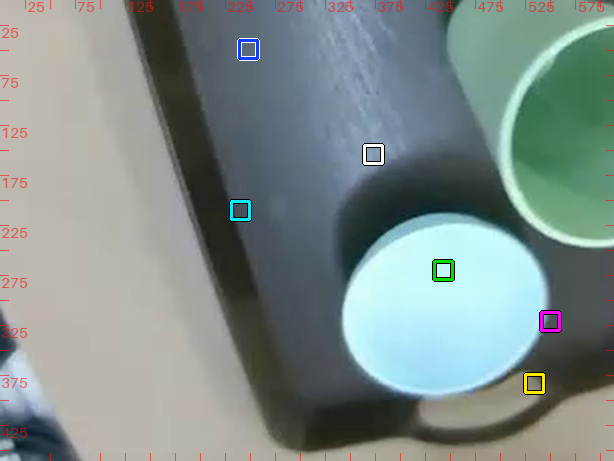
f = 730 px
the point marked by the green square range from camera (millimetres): 390
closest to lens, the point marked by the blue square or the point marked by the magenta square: point marked by the blue square
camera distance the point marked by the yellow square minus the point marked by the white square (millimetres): 78
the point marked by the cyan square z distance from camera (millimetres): 429
